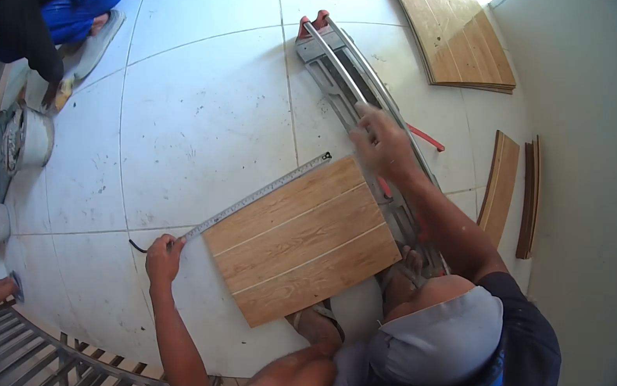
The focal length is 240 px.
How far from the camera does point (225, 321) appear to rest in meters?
0.56

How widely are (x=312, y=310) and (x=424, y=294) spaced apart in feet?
1.17

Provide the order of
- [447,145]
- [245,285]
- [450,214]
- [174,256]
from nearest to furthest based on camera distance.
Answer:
[450,214]
[174,256]
[245,285]
[447,145]

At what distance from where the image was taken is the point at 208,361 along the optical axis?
0.57 m

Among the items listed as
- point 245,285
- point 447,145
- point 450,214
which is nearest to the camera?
point 450,214

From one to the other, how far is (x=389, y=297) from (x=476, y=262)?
27.4 centimetres

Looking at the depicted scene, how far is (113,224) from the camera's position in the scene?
54.7 centimetres

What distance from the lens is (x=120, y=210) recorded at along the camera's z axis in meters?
0.54

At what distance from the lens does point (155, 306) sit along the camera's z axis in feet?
1.28

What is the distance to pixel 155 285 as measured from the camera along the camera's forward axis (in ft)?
1.36

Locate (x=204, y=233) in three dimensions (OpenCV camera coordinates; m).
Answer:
(-0.256, 0.099, 0.550)

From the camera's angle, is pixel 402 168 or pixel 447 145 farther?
pixel 447 145

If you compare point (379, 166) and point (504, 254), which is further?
point (504, 254)

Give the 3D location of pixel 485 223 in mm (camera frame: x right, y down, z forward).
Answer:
(541, 96, 585)

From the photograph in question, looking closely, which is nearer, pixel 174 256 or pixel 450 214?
pixel 450 214

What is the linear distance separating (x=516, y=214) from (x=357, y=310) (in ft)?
2.10

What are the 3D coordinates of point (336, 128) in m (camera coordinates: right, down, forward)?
(0.066, -0.153, 0.557)

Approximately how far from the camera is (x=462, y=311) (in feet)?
0.56

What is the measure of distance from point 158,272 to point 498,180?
95.8 cm

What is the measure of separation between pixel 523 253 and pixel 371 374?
70.0 cm

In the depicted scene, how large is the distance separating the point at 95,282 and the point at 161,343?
507 millimetres

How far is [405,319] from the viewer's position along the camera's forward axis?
20.7 centimetres

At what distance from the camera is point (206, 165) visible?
0.55 m
